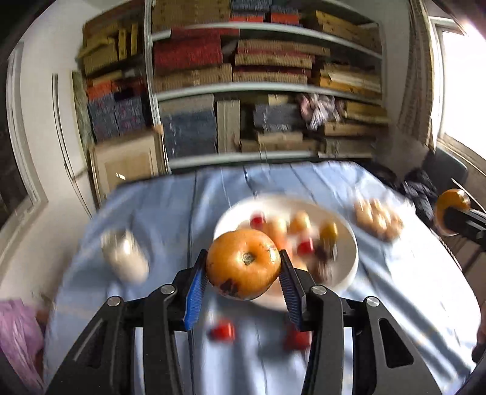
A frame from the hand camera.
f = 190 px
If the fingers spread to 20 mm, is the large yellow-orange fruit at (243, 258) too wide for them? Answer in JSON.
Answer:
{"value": true}
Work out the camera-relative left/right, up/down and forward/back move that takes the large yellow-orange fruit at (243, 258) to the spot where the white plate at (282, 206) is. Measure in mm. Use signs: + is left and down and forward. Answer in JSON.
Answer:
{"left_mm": -86, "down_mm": -29, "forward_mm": 309}
